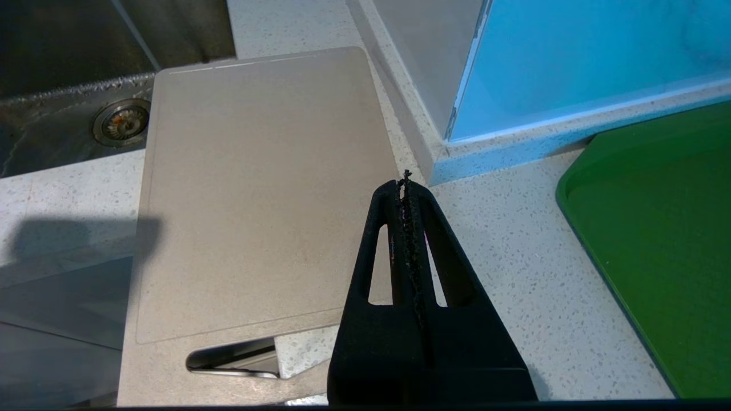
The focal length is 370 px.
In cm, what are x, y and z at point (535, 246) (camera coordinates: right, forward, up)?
(15.7, 34.2, -3.8)

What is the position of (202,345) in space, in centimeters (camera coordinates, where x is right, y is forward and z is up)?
(-13.1, 29.1, -11.1)

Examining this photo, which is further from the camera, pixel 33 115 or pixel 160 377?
pixel 33 115

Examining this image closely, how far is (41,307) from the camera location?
1.385ft

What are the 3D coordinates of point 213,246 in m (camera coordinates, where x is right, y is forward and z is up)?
(-0.138, 0.330, -0.036)

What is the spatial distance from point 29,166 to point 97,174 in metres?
0.412

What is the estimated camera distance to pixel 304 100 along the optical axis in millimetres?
414

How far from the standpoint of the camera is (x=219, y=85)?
0.422 meters

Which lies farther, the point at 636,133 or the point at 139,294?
the point at 636,133

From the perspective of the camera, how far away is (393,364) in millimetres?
73

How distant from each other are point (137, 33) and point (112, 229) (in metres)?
0.498

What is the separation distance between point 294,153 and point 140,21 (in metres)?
0.506

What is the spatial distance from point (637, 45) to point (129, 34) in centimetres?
76.7

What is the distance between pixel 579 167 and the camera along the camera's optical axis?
1.190 ft

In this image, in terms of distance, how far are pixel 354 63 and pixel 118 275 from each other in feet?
1.178

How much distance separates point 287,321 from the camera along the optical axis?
30.1cm

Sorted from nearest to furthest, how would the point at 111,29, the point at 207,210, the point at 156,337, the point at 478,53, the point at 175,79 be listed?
the point at 478,53
the point at 156,337
the point at 207,210
the point at 175,79
the point at 111,29

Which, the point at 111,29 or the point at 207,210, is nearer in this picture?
the point at 207,210

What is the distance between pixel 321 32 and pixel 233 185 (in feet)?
0.812

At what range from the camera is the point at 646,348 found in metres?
0.298

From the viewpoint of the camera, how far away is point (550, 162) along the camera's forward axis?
38.9 cm

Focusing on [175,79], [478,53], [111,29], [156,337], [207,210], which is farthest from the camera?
[111,29]

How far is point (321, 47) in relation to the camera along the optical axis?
0.463 meters
